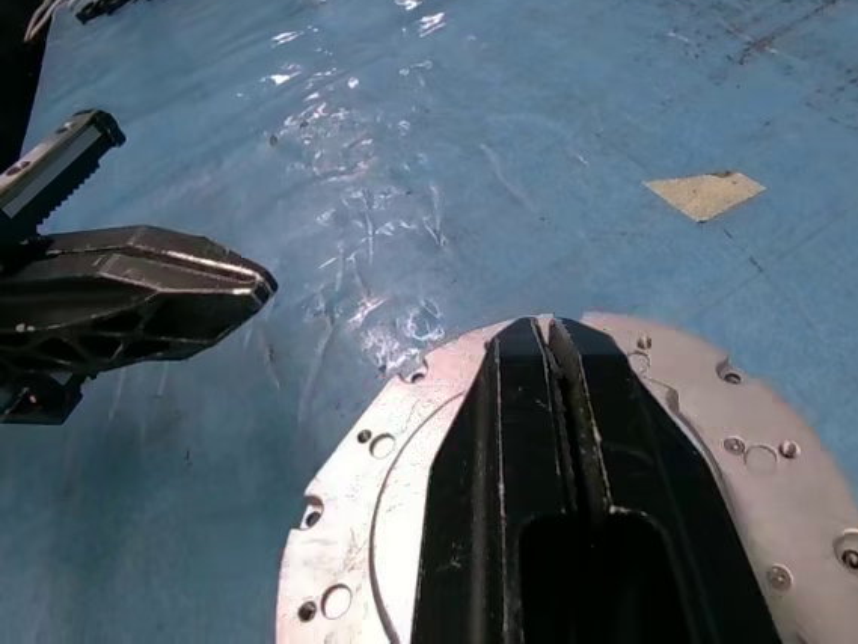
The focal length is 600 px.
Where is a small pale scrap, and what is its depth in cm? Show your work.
Pixel: (704, 195)
Edges: (668, 202), (763, 190)
Apparent size = √((763 − 668)² + (202 − 190)²) = 96 px
True size ≈ 2.9 cm
Depth = focal length × true size / apparent size = 600 × 2.9 / 96 = 18.1 cm
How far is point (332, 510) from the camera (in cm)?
10.0
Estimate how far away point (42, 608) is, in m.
0.171
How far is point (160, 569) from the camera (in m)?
0.167
